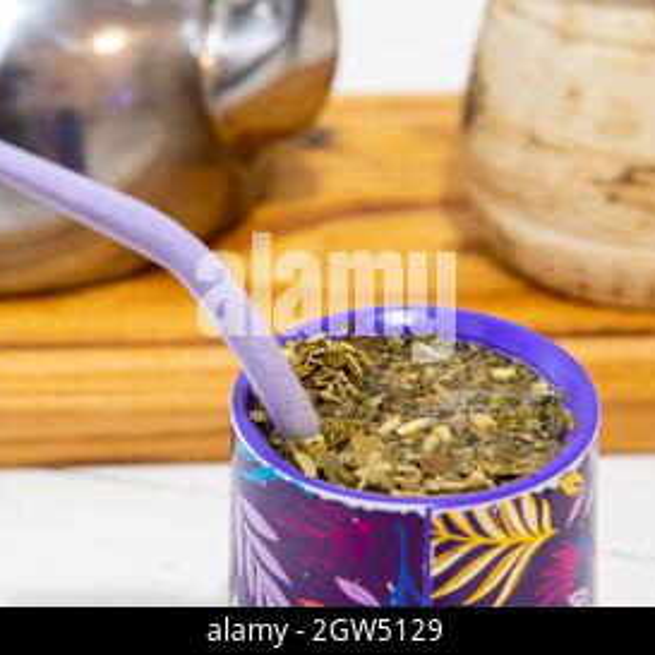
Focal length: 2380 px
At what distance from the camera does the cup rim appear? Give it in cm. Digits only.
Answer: 57.1
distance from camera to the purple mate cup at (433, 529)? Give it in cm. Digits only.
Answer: 51.3
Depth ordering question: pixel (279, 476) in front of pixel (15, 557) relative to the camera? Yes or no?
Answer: yes
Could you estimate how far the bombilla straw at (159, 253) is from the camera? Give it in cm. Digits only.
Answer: 50.3
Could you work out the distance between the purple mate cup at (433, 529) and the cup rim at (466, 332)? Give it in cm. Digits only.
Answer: 7.2
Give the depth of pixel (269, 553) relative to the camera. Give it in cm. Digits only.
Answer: 53.6
